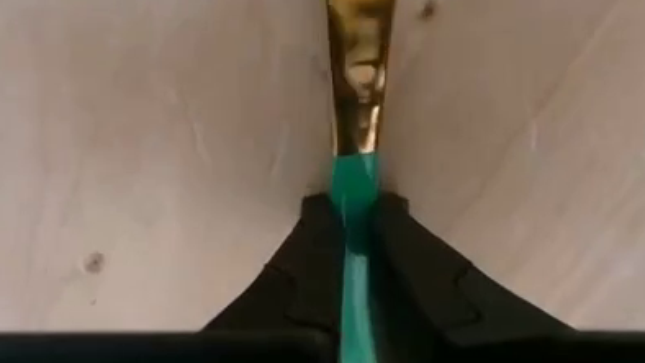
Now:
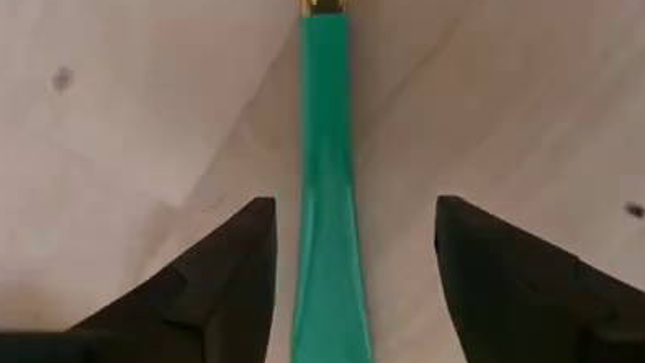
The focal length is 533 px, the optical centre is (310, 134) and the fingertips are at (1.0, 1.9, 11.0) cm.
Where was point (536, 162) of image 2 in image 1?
[582, 274]
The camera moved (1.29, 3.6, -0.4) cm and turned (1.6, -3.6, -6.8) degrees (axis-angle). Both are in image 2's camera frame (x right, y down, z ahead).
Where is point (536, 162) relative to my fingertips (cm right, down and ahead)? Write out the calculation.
In image 1: (582, 274)
Lens distortion: small
Corrected for the turn = (582, 274) rotated by (-1.6, 3.6, 6.8) degrees = (608, 330)
Disparity in y = 330 − 162 = 168 px
Pixels from centre = 330 − 134 = 196 px
Depth = (focal length × move down − pixels from centre × move ahead) ÷ disparity = (533 × 3.6 − 196 × (-0.4)) ÷ 168 = (1918.8 − (-78.4)) ÷ 168 = 1997.2 ÷ 168 = 11.9 cm
Right of the camera = (x − centre x) × depth ÷ focal length = (536 − 310) × 11.9 ÷ 533 = 5.0 cm
Down from the camera = (y − centre y) × depth ÷ focal length = (162 − 134) × 11.9 ÷ 533 = 0.6 cm
Offset = (right, down, depth) − fingertips = (5.0, 0.6, 11.9) − (1.0, 1.9, 11.0) = (4.0, -1.3, 0.9) cm
If I closed now, would that point be between the fingertips? maybe
